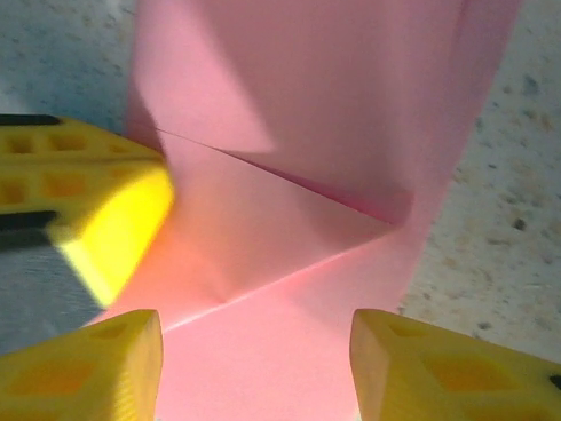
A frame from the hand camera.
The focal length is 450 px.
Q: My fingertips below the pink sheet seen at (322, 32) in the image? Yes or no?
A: Yes.
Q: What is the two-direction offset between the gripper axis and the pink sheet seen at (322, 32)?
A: Right by 16 millimetres, then up by 54 millimetres.
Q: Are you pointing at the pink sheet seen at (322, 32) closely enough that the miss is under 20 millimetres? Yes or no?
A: No.
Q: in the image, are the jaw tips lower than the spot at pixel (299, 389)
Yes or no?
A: No.
